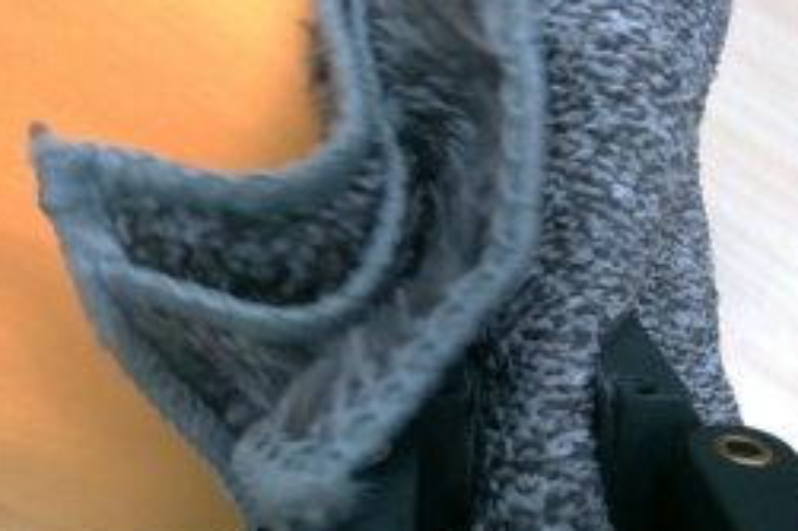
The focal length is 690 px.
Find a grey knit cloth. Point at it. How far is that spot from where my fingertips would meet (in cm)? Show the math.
Where the fingertips would meet: at (505, 335), depth ≈ 11.2 cm
Grey knit cloth: at (542, 201), depth ≈ 8.8 cm
Forward = object depth - fingertip depth = 8.8 - 11.2 = -2.4 cm
Right of the fingertips ≈ 0.3 cm
Down from the fingertips ≈ -1.8 cm
Straight-line distance = √(forward² + right² + down²) = √((-2.4)² + 0.3² + (-1.8)²) = 3.0 cm
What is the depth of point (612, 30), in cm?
9.3
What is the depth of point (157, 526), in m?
0.158
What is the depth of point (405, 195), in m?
0.096
